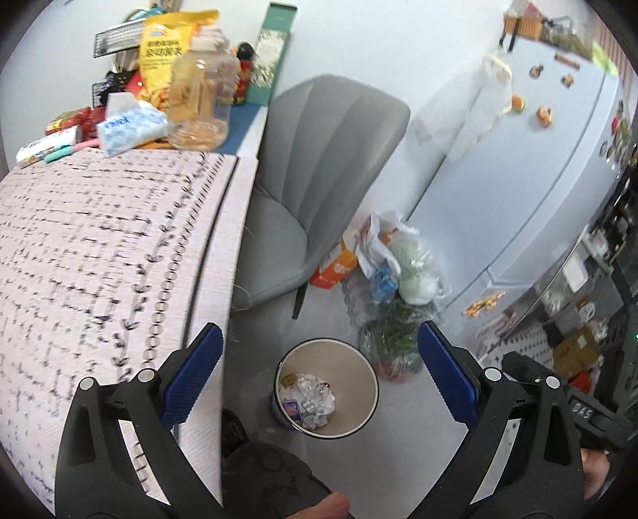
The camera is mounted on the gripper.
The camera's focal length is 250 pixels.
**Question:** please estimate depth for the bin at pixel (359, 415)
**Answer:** around 49.9 cm

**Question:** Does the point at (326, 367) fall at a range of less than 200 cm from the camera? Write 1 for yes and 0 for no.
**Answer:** 1

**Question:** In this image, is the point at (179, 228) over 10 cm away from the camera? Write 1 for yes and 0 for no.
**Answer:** 1

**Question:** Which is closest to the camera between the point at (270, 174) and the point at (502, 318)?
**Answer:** the point at (270, 174)

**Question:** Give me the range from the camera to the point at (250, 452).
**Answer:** around 27.8 cm

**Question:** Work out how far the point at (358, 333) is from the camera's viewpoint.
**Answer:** around 106.2 cm

